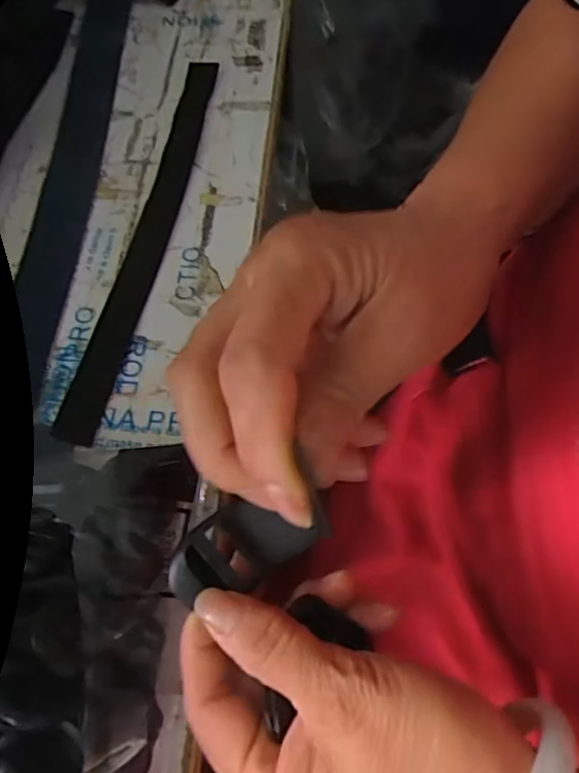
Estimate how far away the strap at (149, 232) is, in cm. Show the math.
Endpoints: (215, 62), (69, 444)
Real size: about 27.9 cm
Size in pixels = sqrt((215 - 69)^2 + (444 - 62)^2) = 409 px
Focal length: about 590 px
Distance from the camera = focal length * real size / size in pixels = 590 * 27.9 / 409 = 40.2 cm
